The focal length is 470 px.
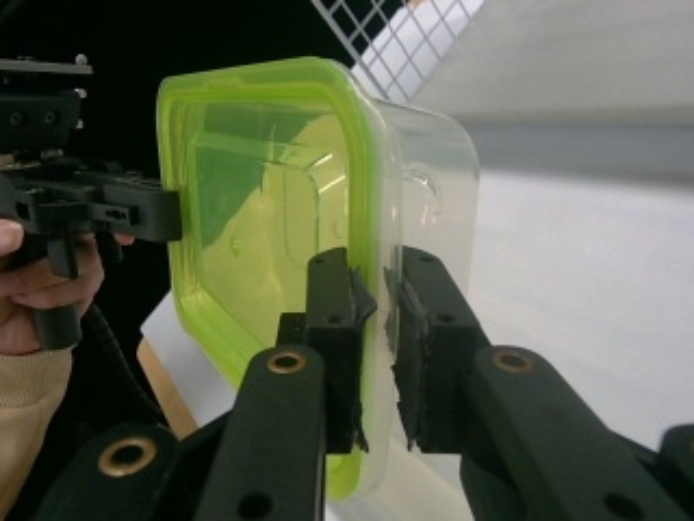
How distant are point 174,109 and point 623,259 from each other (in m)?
0.217

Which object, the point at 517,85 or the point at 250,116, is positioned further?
the point at 517,85

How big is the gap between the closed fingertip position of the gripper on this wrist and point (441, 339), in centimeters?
4.3

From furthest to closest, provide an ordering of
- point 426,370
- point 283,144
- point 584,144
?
point 584,144 → point 283,144 → point 426,370

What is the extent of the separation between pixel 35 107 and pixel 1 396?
0.201 metres

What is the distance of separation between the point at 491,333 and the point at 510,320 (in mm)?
12

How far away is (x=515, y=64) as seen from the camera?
1.145 feet

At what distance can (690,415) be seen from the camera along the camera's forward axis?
17.4 cm

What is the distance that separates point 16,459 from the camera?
337 millimetres

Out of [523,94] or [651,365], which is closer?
[651,365]

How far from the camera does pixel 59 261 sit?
24.1 centimetres

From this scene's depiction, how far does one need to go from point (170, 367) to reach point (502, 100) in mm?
348

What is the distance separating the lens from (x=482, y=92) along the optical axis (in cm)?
35.4

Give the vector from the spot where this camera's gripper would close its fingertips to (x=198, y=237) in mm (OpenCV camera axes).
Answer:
(-77, -18, 114)

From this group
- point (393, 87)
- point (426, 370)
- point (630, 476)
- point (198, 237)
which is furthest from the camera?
point (393, 87)

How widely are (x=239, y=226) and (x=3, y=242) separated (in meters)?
0.130

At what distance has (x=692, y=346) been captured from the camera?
18.6 centimetres

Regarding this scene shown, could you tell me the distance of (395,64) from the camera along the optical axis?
47.1cm

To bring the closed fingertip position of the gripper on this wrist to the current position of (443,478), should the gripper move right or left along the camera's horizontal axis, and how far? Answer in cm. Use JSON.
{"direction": "right", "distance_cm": 3.9}

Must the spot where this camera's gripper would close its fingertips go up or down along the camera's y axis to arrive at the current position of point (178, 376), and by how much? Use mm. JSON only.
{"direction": "down", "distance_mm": 93}

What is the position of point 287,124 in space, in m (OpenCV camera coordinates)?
(-0.021, -0.048, 0.165)

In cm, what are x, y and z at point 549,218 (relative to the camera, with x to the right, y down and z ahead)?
(11.1, -2.3, 26.3)

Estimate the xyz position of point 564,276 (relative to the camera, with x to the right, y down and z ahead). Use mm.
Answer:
(108, 8, 237)

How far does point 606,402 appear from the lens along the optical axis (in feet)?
0.635

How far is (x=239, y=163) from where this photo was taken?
7.42 inches

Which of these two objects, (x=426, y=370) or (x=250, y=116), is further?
(x=250, y=116)

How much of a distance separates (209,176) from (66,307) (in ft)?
0.517
